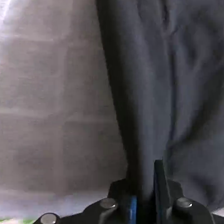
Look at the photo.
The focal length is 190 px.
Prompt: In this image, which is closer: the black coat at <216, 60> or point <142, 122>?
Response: point <142, 122>

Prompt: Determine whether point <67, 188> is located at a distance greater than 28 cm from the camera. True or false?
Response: False

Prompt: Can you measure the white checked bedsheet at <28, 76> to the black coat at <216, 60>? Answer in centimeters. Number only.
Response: 15.7

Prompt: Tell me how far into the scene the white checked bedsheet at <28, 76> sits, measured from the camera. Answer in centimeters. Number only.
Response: 13.1

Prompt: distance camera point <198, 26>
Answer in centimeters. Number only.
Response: 15.5

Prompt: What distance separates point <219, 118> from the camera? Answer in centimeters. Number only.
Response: 14.0

